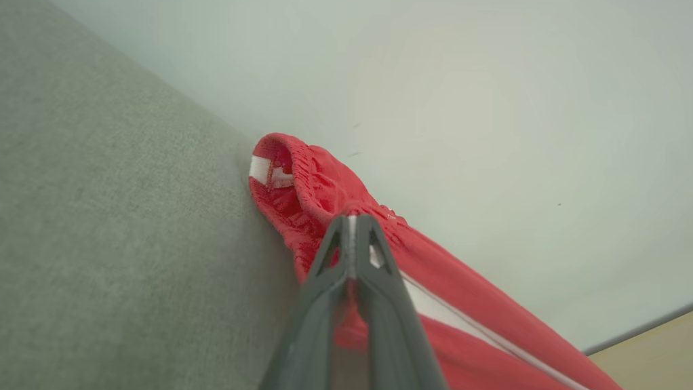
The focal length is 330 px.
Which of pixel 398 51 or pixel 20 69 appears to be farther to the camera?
pixel 398 51

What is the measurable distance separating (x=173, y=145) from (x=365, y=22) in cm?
28.1

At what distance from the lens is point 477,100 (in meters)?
0.45

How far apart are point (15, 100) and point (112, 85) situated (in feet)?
0.19

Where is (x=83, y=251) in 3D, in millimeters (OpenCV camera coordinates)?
(-99, 21, 120)

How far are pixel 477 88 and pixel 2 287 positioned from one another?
0.48 meters

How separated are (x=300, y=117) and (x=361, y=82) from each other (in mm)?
90

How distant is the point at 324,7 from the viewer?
37.2 cm

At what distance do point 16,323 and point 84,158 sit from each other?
3.05 inches

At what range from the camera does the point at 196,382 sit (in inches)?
4.86

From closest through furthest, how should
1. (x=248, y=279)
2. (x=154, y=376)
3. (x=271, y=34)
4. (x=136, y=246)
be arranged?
(x=154, y=376)
(x=136, y=246)
(x=248, y=279)
(x=271, y=34)

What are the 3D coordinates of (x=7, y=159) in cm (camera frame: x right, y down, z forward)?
(-12.7, -1.4, 11.9)

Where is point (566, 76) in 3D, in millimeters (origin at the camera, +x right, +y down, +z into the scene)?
(297, -159, 443)

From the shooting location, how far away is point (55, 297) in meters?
0.10

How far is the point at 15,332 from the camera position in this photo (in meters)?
0.09

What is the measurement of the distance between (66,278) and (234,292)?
0.231 ft

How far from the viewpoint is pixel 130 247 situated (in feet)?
0.45

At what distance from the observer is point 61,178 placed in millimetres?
131

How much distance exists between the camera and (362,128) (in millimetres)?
461

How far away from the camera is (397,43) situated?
402mm

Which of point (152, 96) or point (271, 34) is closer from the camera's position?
point (152, 96)

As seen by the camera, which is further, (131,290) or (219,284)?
(219,284)

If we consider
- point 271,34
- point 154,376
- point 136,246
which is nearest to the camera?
point 154,376
